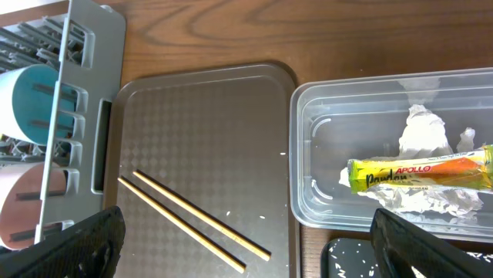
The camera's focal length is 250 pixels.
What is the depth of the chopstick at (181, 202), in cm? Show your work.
Real size ≈ 24.4 cm
Opposite edges: (133, 171), (269, 258)
Size in pixels = sqrt((269 - 133)^2 + (258 - 171)^2) = 161 px
Distance from the camera = focal length * real size / size in pixels = 250 * 24.4 / 161 = 37.9 cm
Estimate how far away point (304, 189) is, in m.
0.316
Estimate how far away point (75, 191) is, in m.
0.357
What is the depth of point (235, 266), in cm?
32.9
